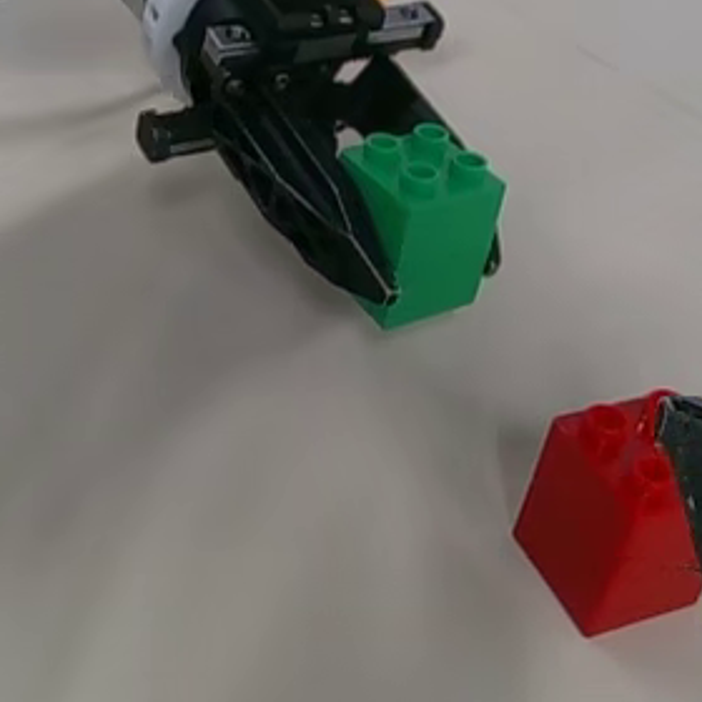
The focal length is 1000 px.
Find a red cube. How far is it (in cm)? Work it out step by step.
Position in the image: (602, 525)
Edges: (582, 413), (621, 625)
Span in the image = √((621 − 582)² + (625 − 413)²) = 216 px
Actual span ≈ 4.6 cm
Depth = focal length × actual span ÷ span in the image = 1000 × 4.6 ÷ 216 = 21.3 cm
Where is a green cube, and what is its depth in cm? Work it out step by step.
Position in the image: (434, 199)
Edges: (417, 129), (443, 313)
Span in the image = √((443 − 417)² + (313 − 129)²) = 186 px
Actual span ≈ 5.1 cm
Depth = focal length × actual span ÷ span in the image = 1000 × 5.1 ÷ 186 = 27.4 cm
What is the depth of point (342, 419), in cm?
25.5
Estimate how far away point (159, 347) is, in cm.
27.2
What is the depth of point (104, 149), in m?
0.355
